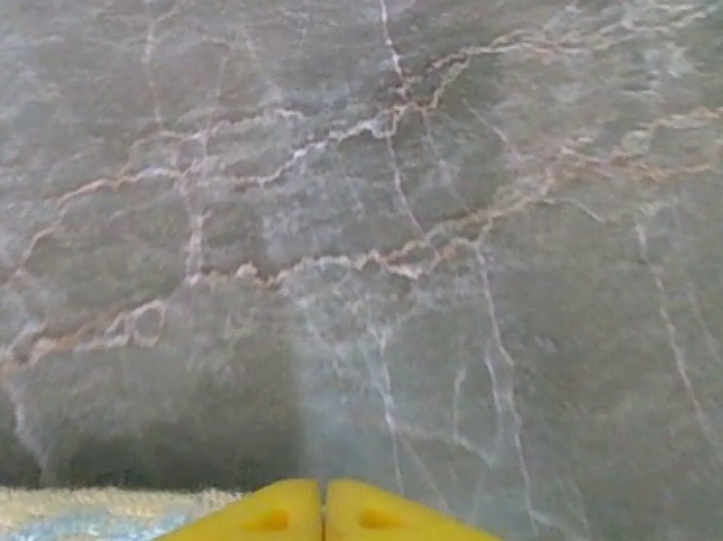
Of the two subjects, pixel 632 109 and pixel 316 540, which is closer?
pixel 316 540

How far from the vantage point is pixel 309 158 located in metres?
0.102

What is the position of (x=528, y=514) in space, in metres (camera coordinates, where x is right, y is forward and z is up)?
(0.024, 0.111, -0.035)

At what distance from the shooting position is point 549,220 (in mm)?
103

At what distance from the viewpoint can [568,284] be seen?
4.10 inches

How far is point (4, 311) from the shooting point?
0.108m

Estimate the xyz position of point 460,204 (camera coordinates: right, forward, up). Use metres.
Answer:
(0.013, 0.102, 0.009)

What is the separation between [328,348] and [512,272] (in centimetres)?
2.7

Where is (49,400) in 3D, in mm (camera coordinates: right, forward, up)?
(-46, 110, -19)

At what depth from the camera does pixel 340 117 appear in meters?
0.101

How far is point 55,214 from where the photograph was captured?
104 millimetres

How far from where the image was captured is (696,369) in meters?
0.106

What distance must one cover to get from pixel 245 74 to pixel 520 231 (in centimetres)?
4.3

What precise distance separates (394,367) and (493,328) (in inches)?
0.58

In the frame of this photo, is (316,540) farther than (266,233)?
No

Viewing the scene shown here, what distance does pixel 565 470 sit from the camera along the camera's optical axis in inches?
4.32

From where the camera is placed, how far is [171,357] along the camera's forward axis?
0.355ft

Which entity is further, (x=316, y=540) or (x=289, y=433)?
(x=289, y=433)

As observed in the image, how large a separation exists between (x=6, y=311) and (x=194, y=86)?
4.3 centimetres

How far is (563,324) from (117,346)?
6.3cm
